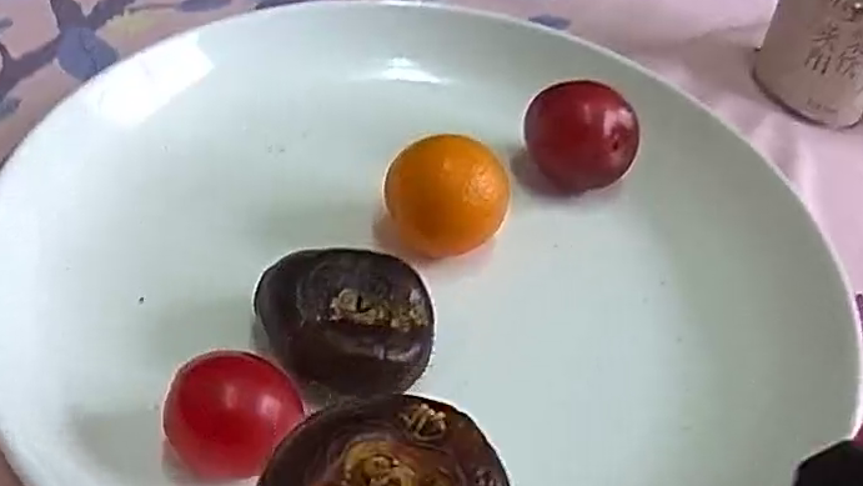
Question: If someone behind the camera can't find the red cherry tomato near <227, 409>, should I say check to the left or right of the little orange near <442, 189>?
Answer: left

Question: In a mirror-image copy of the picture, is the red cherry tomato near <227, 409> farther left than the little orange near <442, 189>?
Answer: no

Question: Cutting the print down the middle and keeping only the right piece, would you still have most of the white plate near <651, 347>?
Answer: yes

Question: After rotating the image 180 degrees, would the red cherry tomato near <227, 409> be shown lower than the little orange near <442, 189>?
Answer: no

